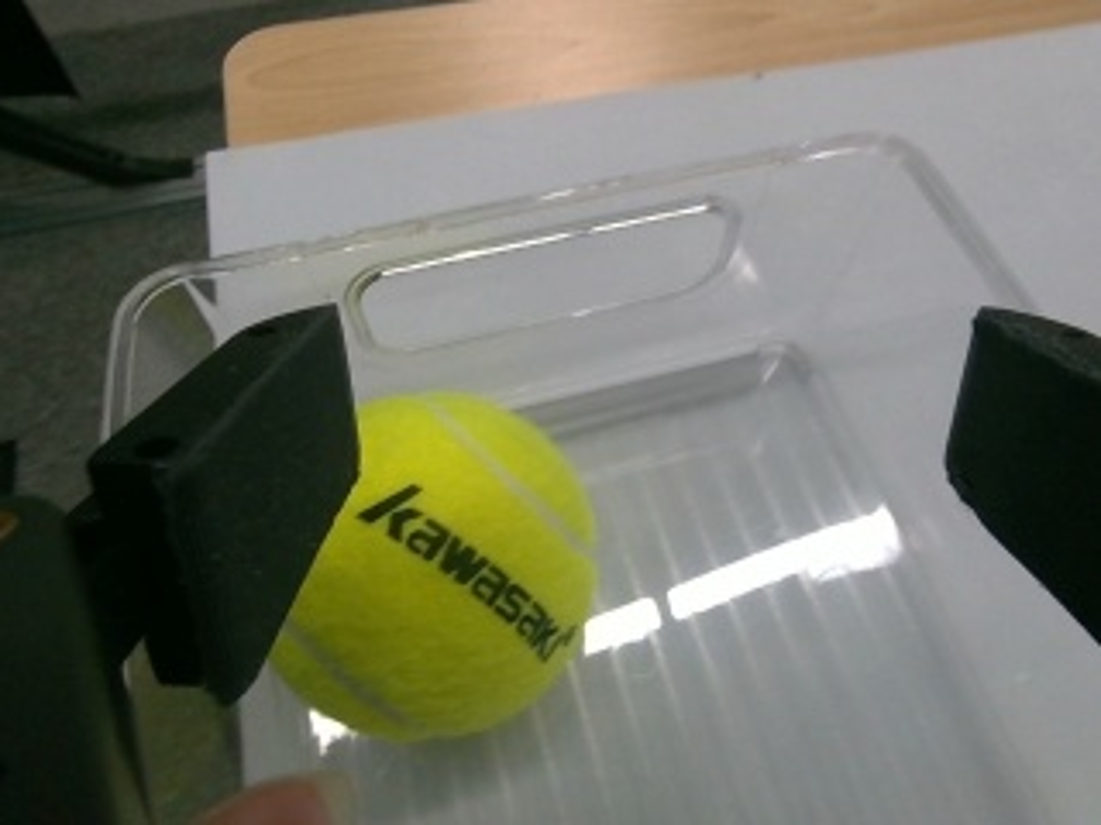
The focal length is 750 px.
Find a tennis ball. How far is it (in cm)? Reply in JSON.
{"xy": [431, 637], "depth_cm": 12.7}
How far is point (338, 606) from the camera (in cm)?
12.5
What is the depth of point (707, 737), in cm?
16.8
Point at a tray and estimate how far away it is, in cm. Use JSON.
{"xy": [713, 311], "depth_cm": 22.8}
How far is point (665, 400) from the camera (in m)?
0.212
